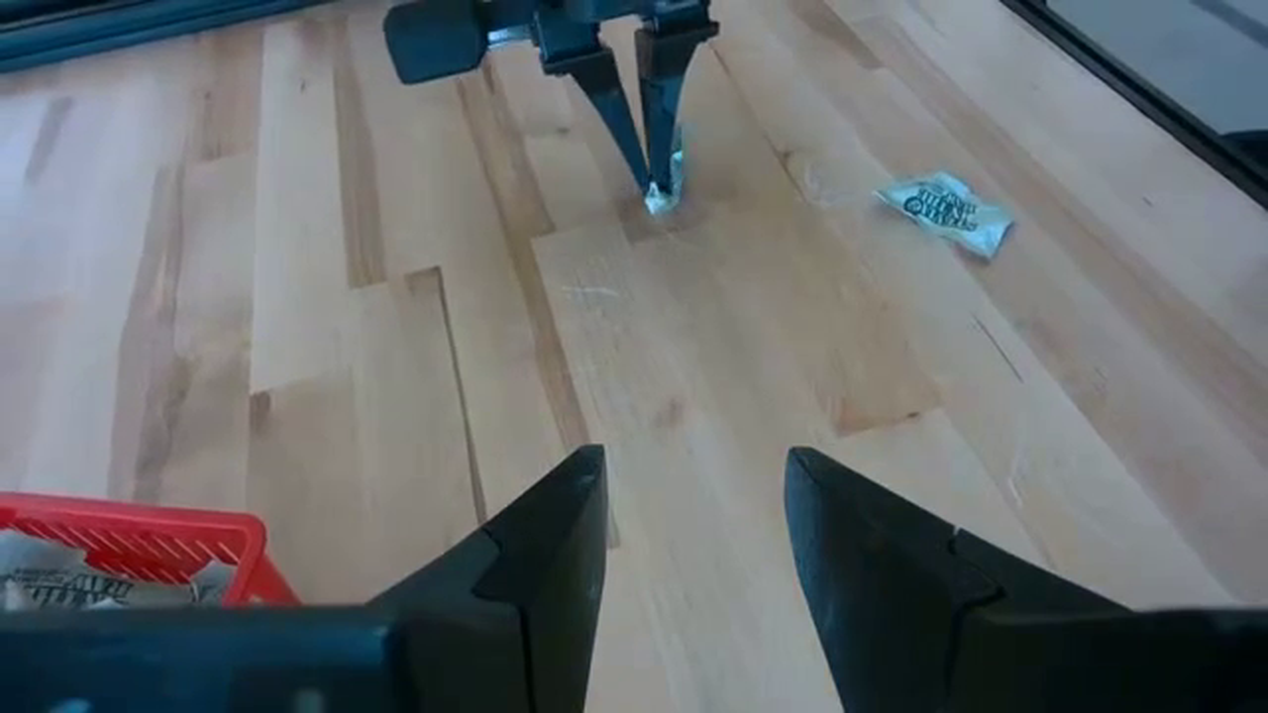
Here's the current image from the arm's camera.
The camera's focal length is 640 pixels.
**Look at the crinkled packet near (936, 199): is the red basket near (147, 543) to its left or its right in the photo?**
left

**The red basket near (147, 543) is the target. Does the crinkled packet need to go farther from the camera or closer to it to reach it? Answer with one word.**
closer

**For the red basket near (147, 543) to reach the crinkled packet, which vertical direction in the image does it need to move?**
up

